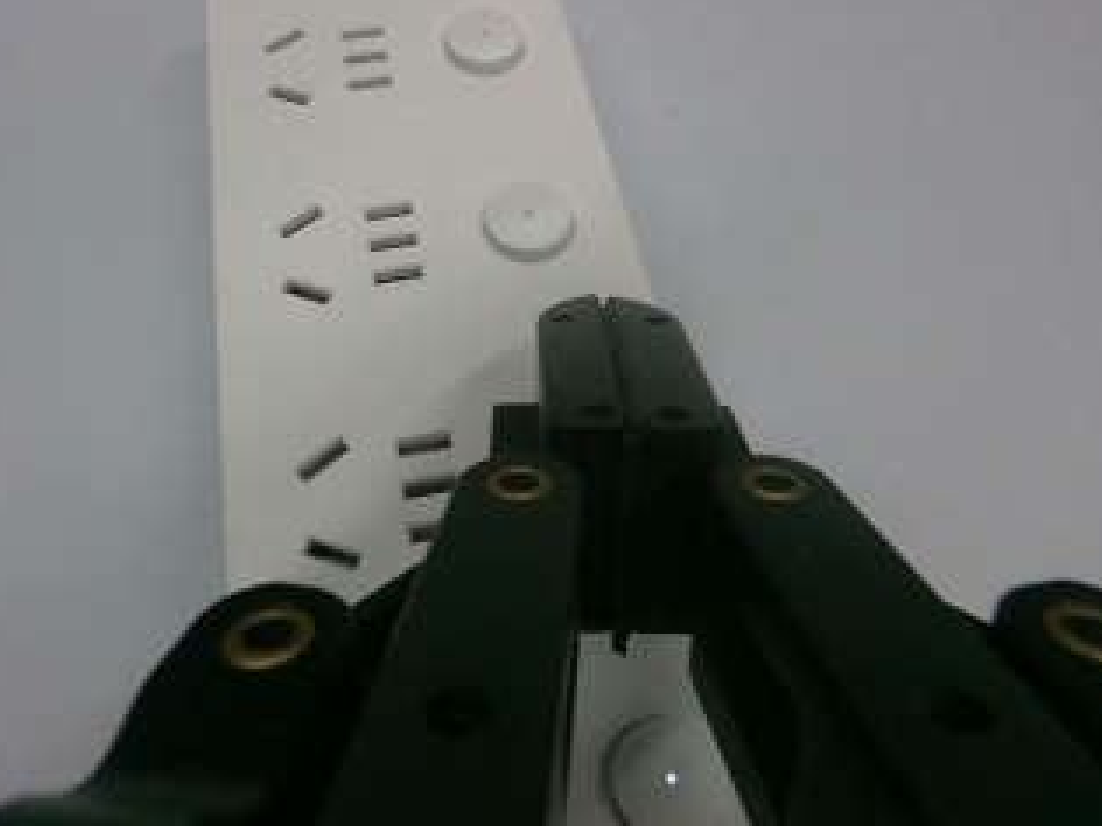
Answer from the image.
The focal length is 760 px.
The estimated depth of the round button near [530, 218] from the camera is 5 inches.
